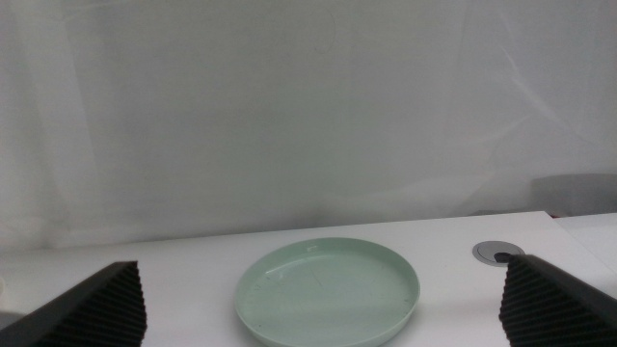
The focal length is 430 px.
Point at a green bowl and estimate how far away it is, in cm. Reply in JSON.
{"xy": [328, 288], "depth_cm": 45.9}
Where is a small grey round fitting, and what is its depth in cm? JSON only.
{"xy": [496, 253], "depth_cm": 50.8}
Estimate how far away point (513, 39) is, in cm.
56.7
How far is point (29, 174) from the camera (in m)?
0.576
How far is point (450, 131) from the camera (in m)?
0.603
